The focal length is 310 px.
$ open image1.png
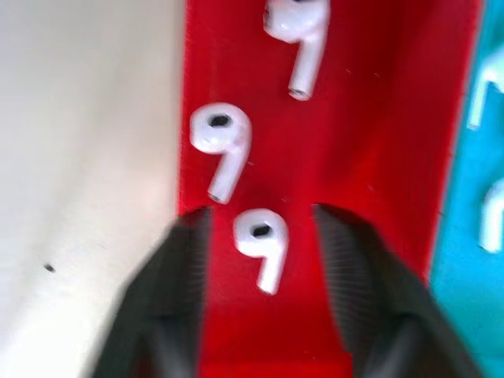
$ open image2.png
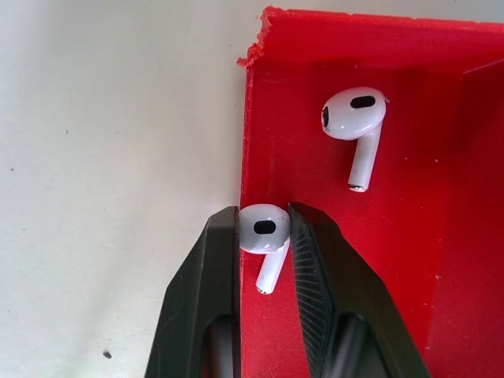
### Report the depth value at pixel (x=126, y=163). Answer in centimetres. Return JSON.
{"answer_cm": 11.5}

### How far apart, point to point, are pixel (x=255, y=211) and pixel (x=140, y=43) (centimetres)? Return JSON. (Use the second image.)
{"answer_cm": 7.1}

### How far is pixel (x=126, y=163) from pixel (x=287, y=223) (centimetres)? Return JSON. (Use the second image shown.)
{"answer_cm": 6.3}

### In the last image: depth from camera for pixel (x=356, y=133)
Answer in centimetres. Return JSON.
{"answer_cm": 9.8}

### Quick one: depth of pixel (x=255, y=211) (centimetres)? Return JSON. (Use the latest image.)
{"answer_cm": 9.6}

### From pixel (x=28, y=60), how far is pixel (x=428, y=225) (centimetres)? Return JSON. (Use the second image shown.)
{"answer_cm": 15.6}

